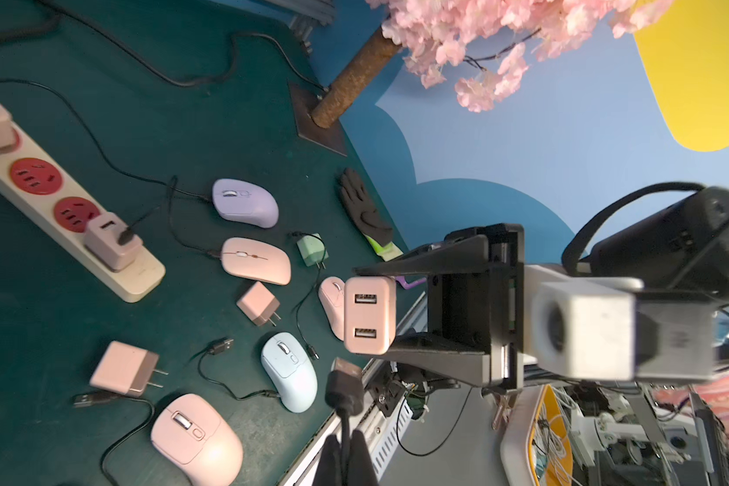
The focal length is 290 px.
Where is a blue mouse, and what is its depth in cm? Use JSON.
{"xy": [285, 361], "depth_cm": 39.6}
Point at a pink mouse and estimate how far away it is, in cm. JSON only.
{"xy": [192, 436], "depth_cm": 30.0}
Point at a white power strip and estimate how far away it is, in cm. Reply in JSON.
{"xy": [134, 281], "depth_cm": 31.1}
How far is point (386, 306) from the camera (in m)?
0.168
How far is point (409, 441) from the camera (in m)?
0.552
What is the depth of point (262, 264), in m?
0.428
